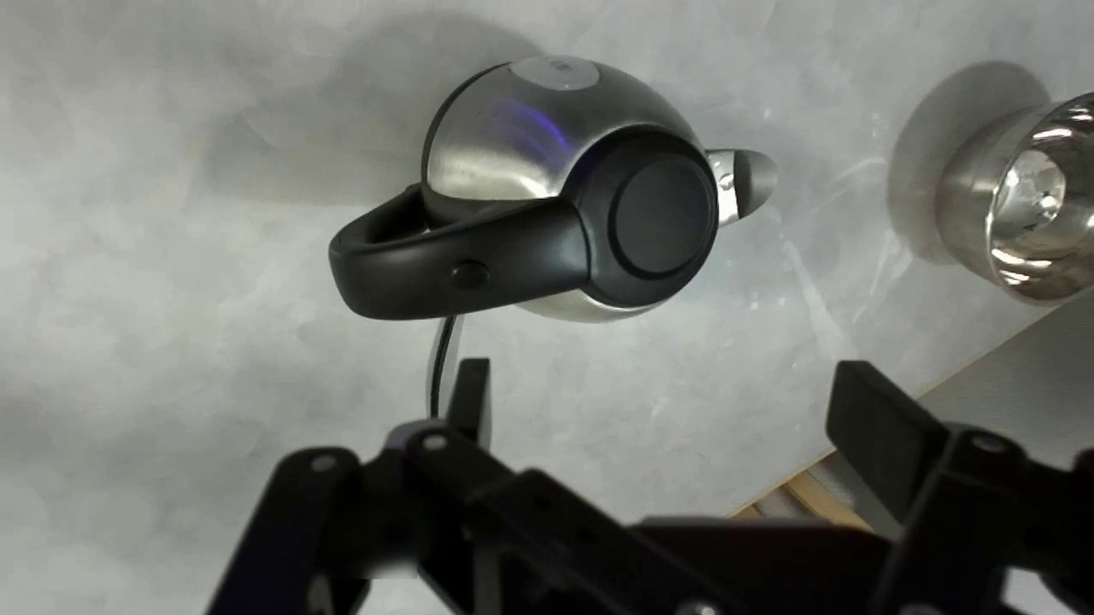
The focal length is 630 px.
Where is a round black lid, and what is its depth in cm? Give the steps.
Location: (661, 217)
Endpoints: (626, 130), (662, 300)
Span in pixels = √((662 − 626)² + (300 − 130)²) = 174 px
Real span ≈ 8.2 cm
Distance = focal length × real span ÷ span in pixels = 630 × 8.2 ÷ 174 = 29.7 cm
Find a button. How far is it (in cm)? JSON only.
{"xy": [471, 274], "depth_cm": 26.4}
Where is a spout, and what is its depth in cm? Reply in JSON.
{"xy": [755, 184], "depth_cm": 32.2}
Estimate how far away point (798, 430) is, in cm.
65.6
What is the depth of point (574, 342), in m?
0.554
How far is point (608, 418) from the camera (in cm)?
59.0
